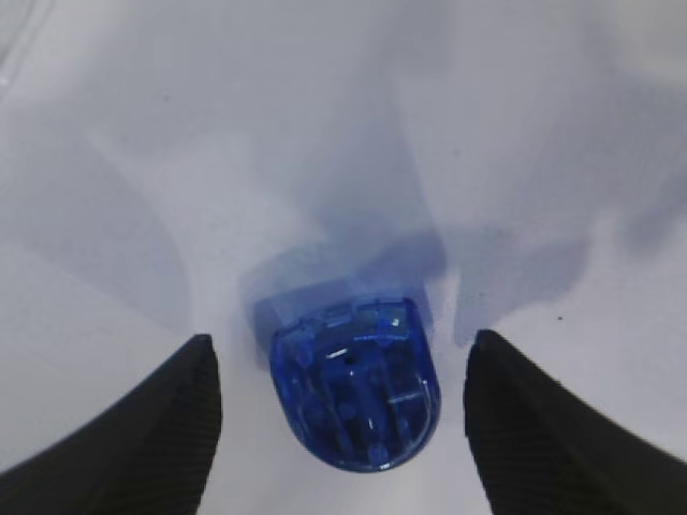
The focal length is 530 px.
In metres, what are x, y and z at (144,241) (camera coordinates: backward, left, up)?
(-0.124, 0.047, -0.001)

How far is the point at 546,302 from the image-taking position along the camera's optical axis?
0.429 feet

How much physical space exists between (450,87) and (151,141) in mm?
65

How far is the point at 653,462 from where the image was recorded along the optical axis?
69 mm

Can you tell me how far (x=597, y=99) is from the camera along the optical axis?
0.113m

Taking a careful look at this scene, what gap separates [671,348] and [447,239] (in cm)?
6.7

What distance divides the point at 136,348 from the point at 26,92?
0.065 meters

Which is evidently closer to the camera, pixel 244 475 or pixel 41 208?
pixel 41 208

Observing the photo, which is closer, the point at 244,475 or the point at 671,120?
the point at 671,120

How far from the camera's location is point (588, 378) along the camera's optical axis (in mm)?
140

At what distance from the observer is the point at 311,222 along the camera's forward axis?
0.401ft

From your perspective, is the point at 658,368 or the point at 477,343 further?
the point at 658,368

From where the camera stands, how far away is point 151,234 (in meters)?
0.123

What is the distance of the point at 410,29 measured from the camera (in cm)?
10.7

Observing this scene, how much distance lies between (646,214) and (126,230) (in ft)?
0.395

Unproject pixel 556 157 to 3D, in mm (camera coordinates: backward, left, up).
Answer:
(-117, -47, 18)

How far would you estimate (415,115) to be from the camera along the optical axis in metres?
0.113
